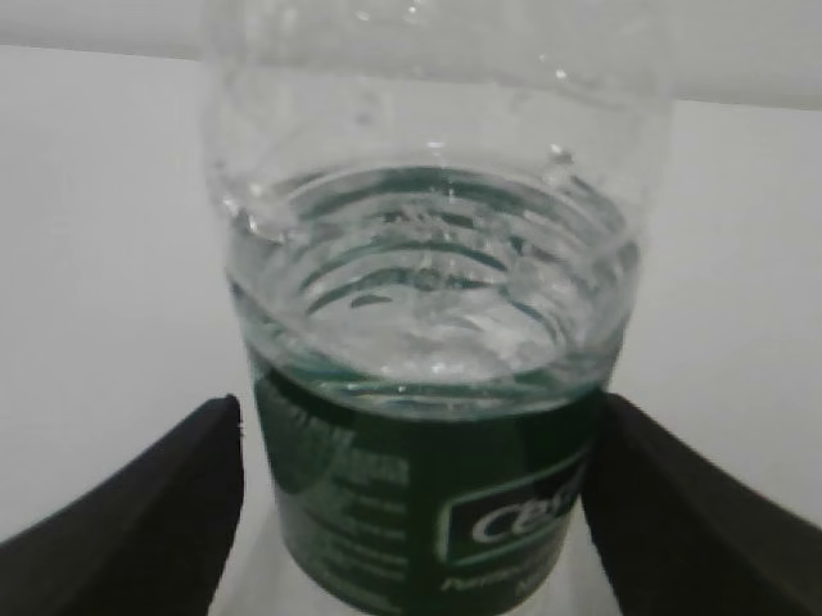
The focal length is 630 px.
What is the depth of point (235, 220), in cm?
26.0
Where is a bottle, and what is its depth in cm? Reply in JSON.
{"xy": [432, 167], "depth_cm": 29.6}
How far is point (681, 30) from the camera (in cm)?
34.5
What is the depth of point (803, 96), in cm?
35.4
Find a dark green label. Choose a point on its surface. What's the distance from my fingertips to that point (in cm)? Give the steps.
Where the fingertips would meet: at (408, 416), depth ≈ 12.1 cm
Dark green label: at (412, 516), depth ≈ 8.9 cm
Forward = object depth - fingertip depth = 8.9 - 12.1 = -3.2 cm
Right of the fingertips ≈ 0.1 cm
Down from the fingertips ≈ 0.7 cm
Distance = √(forward² + right² + down²) = √((-3.2)² + 0.1² + 0.7²) = 3.3 cm
